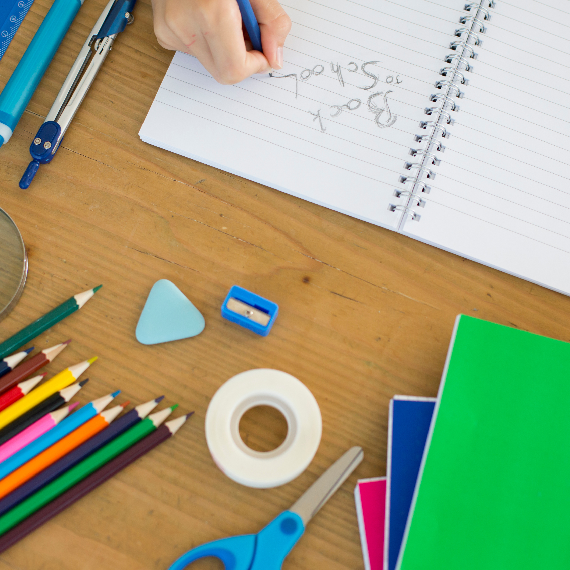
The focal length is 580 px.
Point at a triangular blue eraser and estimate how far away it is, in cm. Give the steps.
Pixel: (168, 316)
Opposite edges: (137, 326), (195, 306)
Size in pixels = √((195 - 137)² + (326 - 306)²) = 61 px
True size ≈ 3.1 cm
Distance = focal length × true size / size in pixels = 580 × 3.1 / 61 = 29.5 cm
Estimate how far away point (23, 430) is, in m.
0.280
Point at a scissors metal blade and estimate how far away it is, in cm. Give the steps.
Pixel: (327, 484)
Opposite edges: (298, 515), (361, 447)
Size in pixels = √((361 - 298)² + (515 - 447)²) = 93 px
True size ≈ 4.4 cm
Distance = focal length × true size / size in pixels = 580 × 4.4 / 93 = 27.4 cm
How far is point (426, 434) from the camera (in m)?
0.280
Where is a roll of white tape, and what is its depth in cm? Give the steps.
Pixel: (249, 399)
Opposite edges: (251, 485), (275, 370)
Size in pixels = √((275 - 251)² + (485 - 370)²) = 117 px
True size ≈ 5.3 cm
Distance = focal length × true size / size in pixels = 580 × 5.3 / 117 = 26.3 cm
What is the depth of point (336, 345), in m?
0.301
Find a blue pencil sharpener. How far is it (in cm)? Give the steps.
Pixel: (249, 311)
Opposite edges: (226, 298), (274, 322)
Size in pixels = √((274 - 226)² + (322 - 298)²) = 54 px
True size ≈ 2.7 cm
Distance = focal length × true size / size in pixels = 580 × 2.7 / 54 = 29.0 cm
